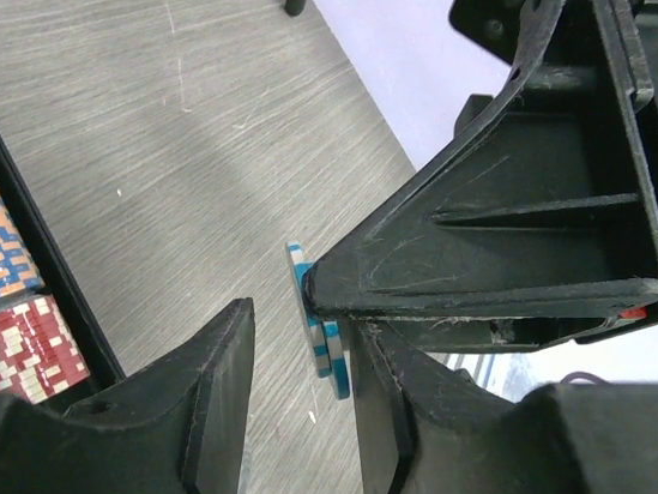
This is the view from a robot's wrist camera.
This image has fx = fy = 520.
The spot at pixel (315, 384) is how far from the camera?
About 37.2 cm.
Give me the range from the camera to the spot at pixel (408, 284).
About 12.7 cm.
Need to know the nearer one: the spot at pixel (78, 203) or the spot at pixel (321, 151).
The spot at pixel (78, 203).
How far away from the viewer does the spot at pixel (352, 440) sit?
About 38.0 cm.
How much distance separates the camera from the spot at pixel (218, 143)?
About 38.4 cm.
